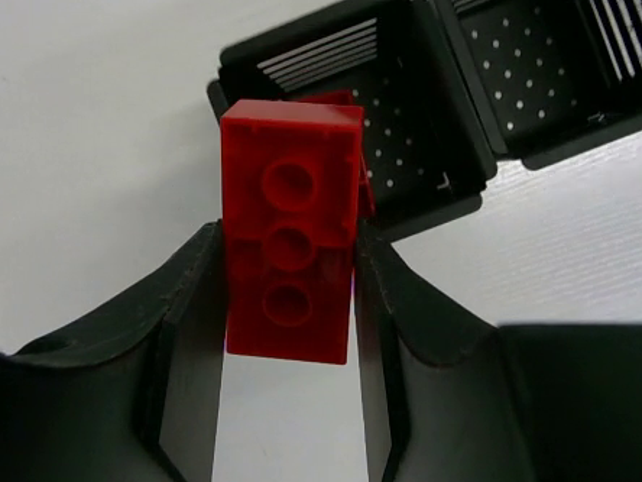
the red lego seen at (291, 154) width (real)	0.03 metres
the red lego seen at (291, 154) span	0.07 metres
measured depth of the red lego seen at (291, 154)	0.13 metres
